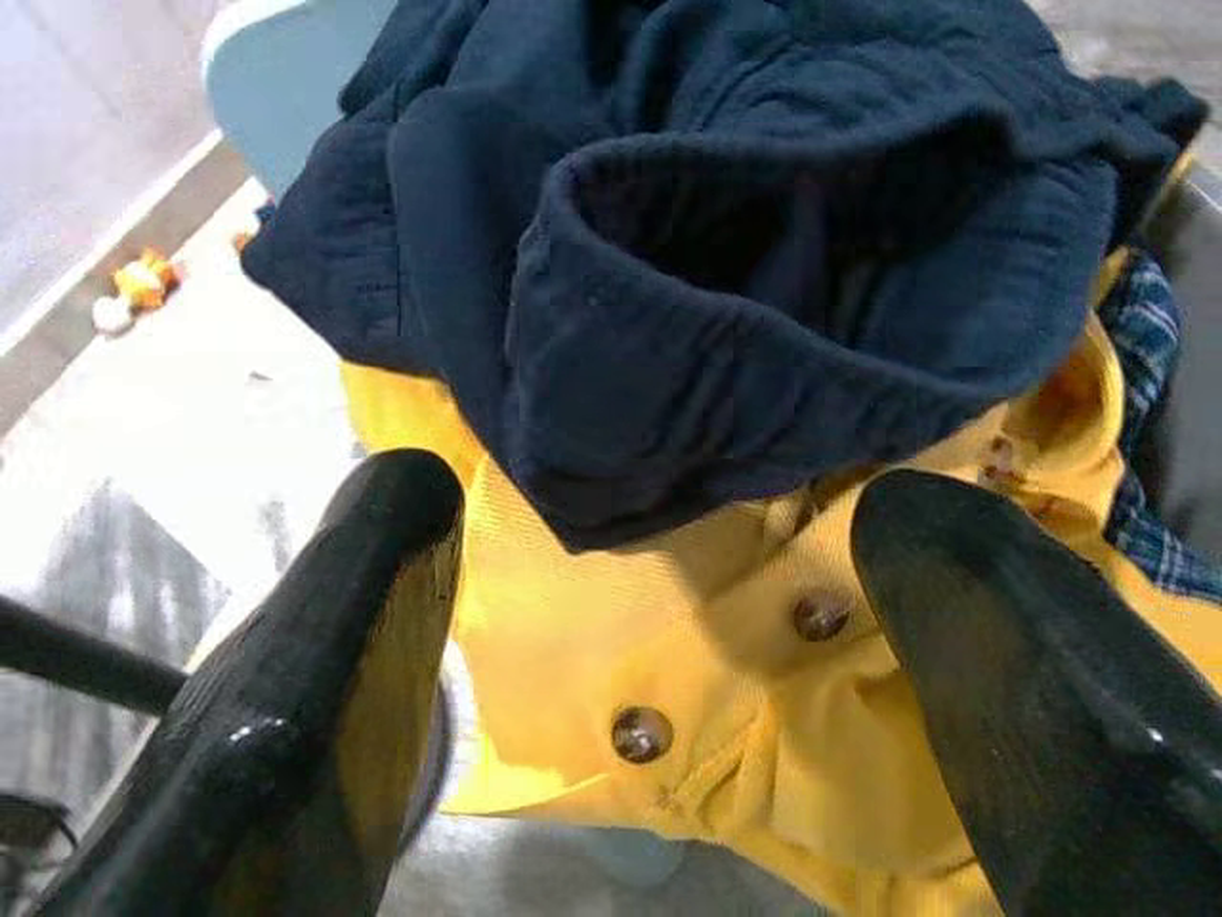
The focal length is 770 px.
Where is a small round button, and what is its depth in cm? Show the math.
Pixel: (642, 734)
Edges: (611, 735), (673, 735)
Apparent span = 673 - 611 = 62 px
Actual span ~ 1.5 cm
Depth = focal length * actual span / apparent span = 770 * 1.5 / 62 = 18.6 cm
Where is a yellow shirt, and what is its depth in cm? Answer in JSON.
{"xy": [799, 765], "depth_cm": 16.4}
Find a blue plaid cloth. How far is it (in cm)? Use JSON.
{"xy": [1138, 314], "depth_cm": 29.0}
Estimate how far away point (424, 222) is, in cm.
13.1
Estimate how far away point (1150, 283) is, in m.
0.291
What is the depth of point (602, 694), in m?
0.182
